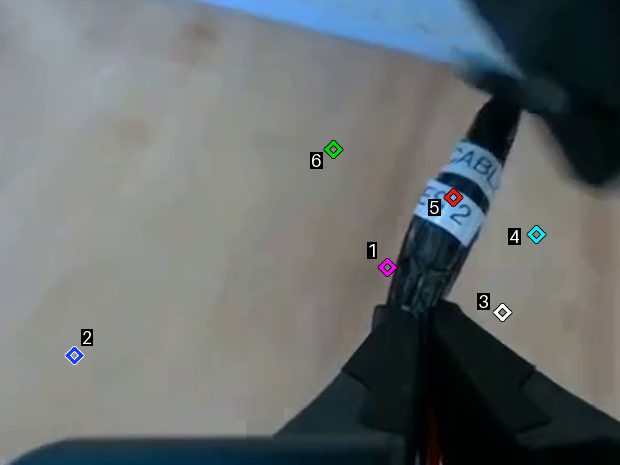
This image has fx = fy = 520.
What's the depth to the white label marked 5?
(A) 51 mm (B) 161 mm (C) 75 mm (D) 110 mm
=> D
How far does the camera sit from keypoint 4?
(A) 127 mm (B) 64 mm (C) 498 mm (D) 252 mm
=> D
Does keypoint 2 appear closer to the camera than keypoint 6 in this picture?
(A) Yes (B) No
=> A
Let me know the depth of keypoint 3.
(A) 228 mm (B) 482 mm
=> A
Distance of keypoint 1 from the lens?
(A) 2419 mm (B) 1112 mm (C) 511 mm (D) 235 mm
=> D
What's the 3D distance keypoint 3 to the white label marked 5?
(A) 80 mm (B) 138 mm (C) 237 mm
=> B
